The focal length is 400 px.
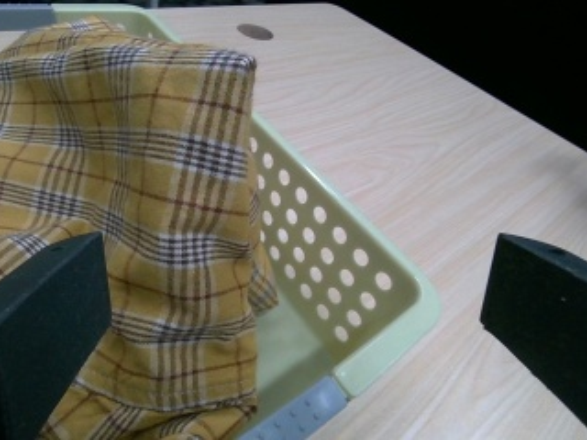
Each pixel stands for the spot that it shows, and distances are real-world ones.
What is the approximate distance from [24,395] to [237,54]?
100mm

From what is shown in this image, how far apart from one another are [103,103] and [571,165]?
0.529 m

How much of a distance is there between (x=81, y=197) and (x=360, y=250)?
0.127 m

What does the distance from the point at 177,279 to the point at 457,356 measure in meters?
0.203

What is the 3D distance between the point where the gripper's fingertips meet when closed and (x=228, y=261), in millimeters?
35

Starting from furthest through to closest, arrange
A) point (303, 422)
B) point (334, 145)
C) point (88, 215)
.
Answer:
1. point (334, 145)
2. point (88, 215)
3. point (303, 422)

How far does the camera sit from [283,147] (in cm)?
21.2

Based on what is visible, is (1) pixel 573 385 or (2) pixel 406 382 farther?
(2) pixel 406 382

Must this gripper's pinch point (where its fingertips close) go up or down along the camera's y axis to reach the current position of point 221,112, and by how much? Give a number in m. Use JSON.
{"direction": "up", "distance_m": 0.039}

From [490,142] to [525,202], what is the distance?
4.14 inches

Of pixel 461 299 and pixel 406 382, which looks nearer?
pixel 406 382

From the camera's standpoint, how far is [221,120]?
116 millimetres

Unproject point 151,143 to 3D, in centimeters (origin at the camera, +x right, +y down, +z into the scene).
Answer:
(-4.4, -2.4, 12.1)

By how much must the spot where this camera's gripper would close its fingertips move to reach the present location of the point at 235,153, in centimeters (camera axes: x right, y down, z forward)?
(-1.8, -2.8, 0.6)

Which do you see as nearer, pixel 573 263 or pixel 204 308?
pixel 573 263

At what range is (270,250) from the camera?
240 mm

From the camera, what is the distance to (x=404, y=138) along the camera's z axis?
434 mm

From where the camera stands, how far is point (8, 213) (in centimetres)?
15.7

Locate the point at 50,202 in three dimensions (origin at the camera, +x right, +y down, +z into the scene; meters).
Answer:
(-0.104, -0.007, 0.162)

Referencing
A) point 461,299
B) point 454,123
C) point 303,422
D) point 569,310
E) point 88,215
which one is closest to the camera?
point 569,310

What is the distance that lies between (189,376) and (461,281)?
0.233 meters

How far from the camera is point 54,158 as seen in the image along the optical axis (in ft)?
0.543

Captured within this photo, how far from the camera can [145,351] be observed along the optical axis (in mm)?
124

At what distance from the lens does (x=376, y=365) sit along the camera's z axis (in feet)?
0.449

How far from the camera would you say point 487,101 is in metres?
0.569

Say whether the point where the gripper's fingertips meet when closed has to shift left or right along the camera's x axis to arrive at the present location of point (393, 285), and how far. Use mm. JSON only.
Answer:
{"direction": "right", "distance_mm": 43}

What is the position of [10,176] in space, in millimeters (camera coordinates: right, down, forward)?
(-121, -18, 159)
